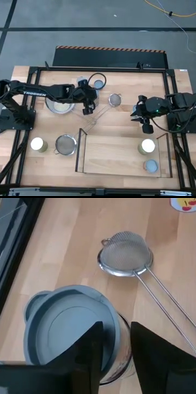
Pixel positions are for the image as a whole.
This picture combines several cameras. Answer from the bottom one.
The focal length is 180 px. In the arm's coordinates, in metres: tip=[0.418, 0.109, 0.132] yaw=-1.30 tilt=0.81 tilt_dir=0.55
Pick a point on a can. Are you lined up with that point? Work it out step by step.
Can: at (73, 331)
Spot straight below the gripper: (115, 328)
Error right in the image ≈ -0.028 m
Error up in the image ≈ 0.000 m
Image right, in the arm's axes = (cos(yaw), sin(yaw)) = (cos(-1.30), sin(-1.30)) = (0.267, -0.964)
Image up, in the arm's axes = (-sin(yaw), cos(yaw)) = (0.964, 0.267)
Move = error right × image right + error up × image up = -0.028 × (0.267, -0.964) + 0.000 × (0.964, 0.267) = (-0.007, 0.027) m
Goal = tip + move = (0.418, 0.109) + (-0.007, 0.027) = (0.411, 0.136) m
Distance to move = √((-0.007)² + 0.027²) = 0.028 m
Lined up (within 0.02 m)? 0.028 ≥ 0.02, so no
